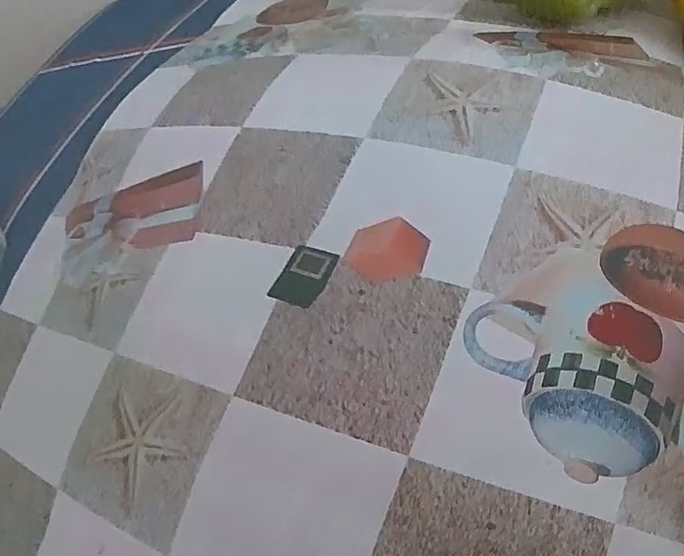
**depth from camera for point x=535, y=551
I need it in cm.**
12.1 cm

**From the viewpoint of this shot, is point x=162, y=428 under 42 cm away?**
Yes

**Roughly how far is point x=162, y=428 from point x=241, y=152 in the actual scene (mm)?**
132 mm

